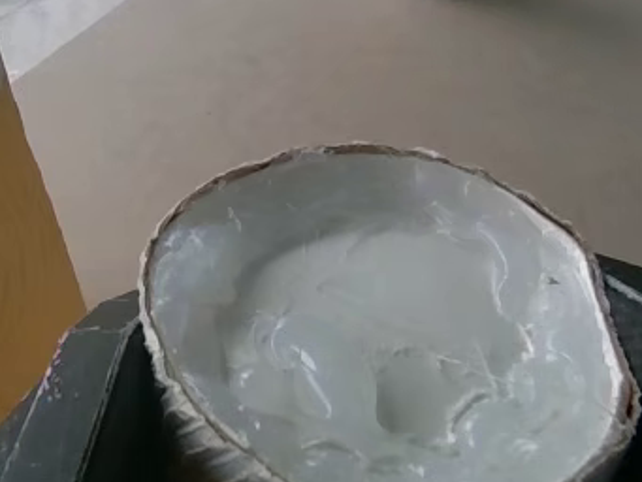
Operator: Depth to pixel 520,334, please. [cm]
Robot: 8.0 centimeters
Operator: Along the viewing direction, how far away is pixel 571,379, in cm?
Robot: 7.5 centimeters
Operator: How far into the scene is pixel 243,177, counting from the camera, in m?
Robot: 0.093 meters
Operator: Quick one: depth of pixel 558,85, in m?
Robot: 0.300 meters
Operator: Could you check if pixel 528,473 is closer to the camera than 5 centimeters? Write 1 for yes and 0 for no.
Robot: 0
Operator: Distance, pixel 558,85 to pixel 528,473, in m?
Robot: 0.259 meters
